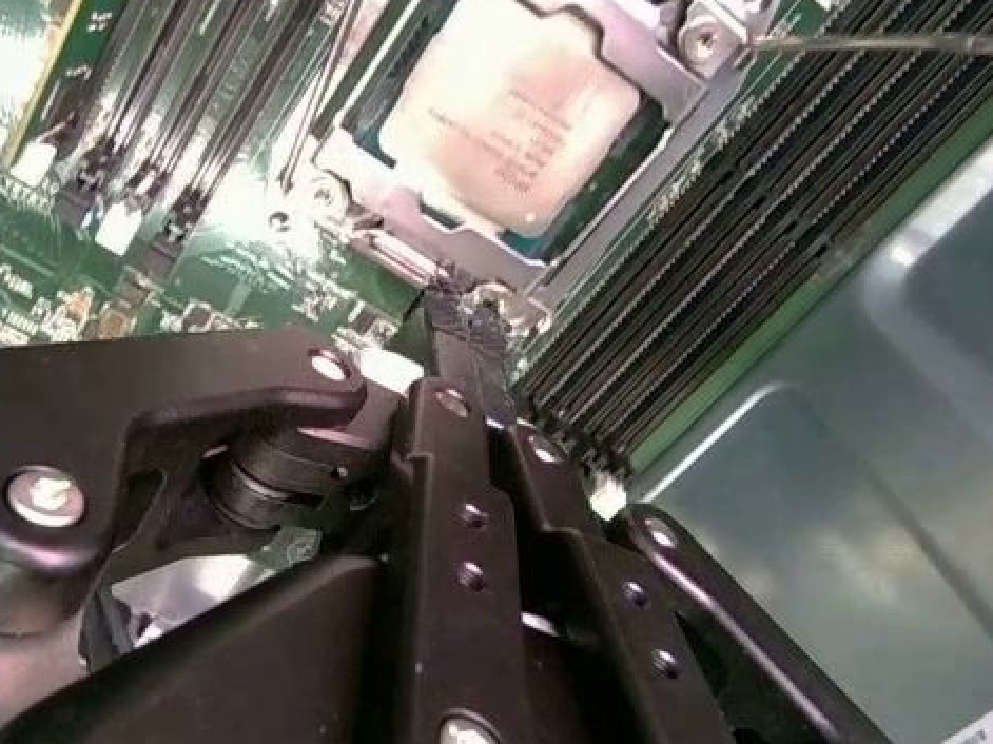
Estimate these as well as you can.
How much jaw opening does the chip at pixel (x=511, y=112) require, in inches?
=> 1.7
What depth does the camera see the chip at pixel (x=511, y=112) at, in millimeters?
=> 171
